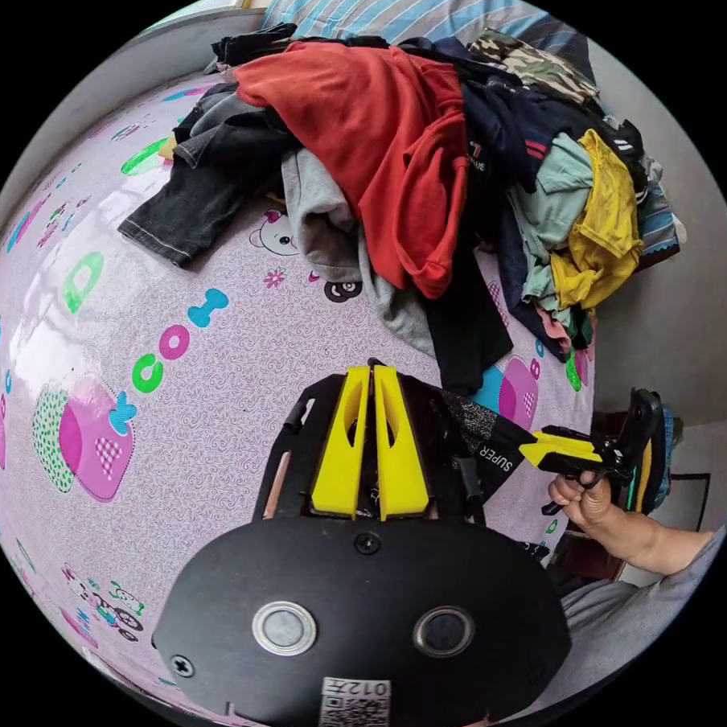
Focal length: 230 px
What's the distance to the surface at (x=371, y=315) from the camera position? Round it. Somewhere near 0.27 metres.
What depth does the camera see the surface at (x=403, y=236) at? Round it. The depth is 0.18 metres.
Measure how much further back the surface at (x=209, y=225) is relative to the surface at (x=442, y=254). Round it. 0.03 metres.
What's the length of the vector from the surface at (x=209, y=225) to the surface at (x=442, y=254)? Round it. Close to 0.26 metres.
